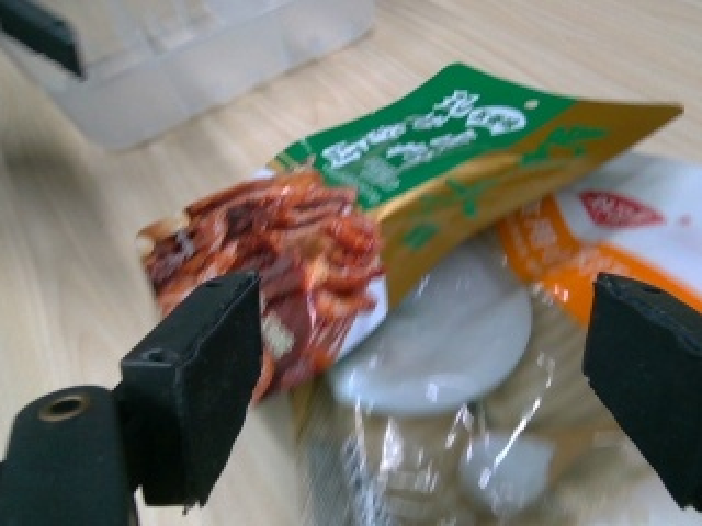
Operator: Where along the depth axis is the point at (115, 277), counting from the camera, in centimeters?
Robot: 25.3 cm
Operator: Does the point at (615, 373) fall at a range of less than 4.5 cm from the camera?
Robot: nope
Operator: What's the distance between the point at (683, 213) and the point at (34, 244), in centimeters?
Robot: 32.6 cm
